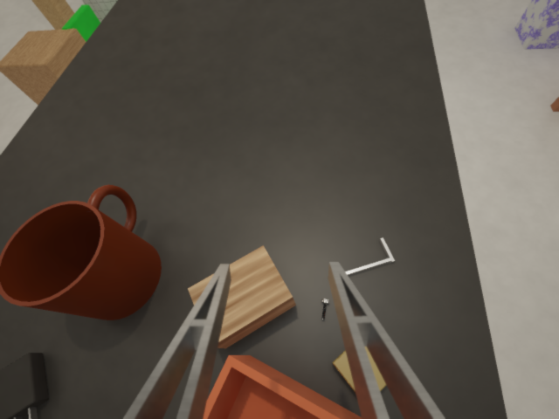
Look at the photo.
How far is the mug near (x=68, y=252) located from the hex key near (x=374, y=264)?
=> Roughly 30.9 cm.
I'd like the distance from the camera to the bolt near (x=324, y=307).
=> Roughly 25.5 cm.
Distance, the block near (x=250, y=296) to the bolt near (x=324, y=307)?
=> Roughly 7.3 cm.
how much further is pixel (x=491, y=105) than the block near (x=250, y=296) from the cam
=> Roughly 117.0 cm.
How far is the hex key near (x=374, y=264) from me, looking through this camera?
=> Roughly 26.8 cm.
